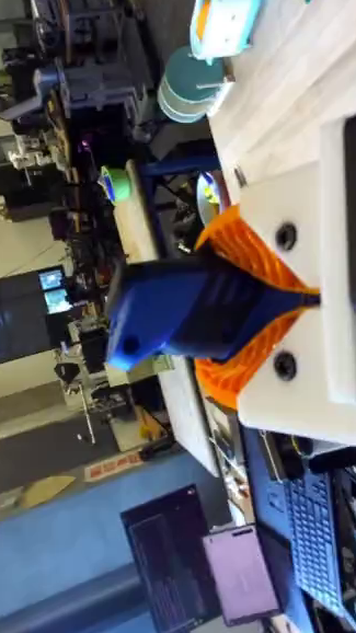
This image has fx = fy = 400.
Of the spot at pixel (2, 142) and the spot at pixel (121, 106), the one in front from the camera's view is the spot at pixel (121, 106).
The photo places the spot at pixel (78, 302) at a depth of 16 ft.
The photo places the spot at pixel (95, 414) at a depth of 15 ft.
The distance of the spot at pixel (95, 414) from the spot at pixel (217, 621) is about 10 ft.
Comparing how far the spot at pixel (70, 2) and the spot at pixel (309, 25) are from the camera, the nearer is the spot at pixel (309, 25).
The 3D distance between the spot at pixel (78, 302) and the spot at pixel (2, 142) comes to 7 ft.
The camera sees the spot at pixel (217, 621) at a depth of 6 ft.
